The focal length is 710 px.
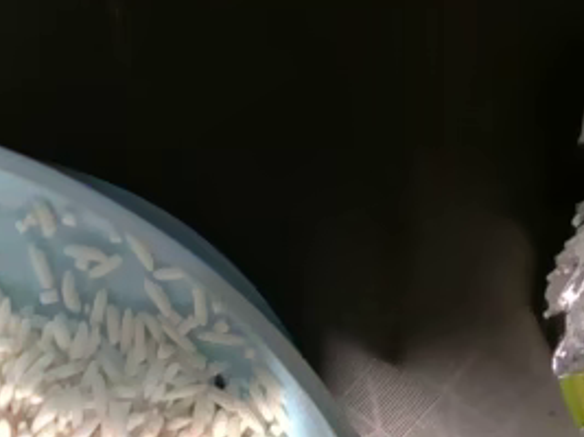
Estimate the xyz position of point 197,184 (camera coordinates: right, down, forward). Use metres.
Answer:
(-0.014, -0.005, 0.107)

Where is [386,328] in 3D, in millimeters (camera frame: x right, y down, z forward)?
(15, 17, 110)

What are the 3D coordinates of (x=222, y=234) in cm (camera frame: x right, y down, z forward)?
(-1.0, 0.3, 10.8)

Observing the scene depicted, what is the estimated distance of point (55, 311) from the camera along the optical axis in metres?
0.10

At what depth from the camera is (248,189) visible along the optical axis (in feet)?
0.35

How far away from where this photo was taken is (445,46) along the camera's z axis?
102mm

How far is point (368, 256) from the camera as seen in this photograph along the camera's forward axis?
10.8 cm

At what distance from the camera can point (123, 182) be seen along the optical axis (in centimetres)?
10.7

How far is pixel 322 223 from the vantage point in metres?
0.11

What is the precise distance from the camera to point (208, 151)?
0.11 meters

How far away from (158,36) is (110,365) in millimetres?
46

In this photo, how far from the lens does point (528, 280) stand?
0.11 metres

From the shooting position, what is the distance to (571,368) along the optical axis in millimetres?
96

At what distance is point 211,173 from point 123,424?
38mm

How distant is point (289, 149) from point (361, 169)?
11 mm

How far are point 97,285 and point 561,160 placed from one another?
69 millimetres

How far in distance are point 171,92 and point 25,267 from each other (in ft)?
0.10
